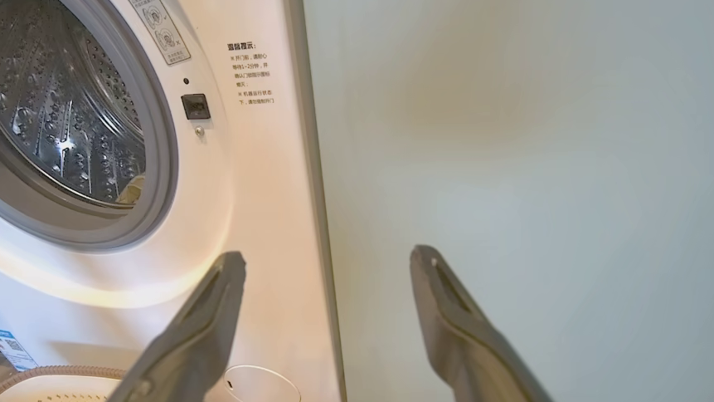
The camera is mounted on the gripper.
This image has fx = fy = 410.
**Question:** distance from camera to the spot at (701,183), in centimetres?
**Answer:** 31.0 cm.

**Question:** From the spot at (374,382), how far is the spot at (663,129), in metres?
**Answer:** That's roughly 0.388 m.

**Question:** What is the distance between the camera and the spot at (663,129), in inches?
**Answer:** I'd say 11.6 in.

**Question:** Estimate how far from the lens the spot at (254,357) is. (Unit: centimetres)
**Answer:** It's 50.3 cm away.

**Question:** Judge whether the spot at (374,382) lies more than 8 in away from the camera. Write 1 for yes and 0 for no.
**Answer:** 1

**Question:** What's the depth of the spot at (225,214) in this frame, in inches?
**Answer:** The camera is 15.3 in from the spot at (225,214).

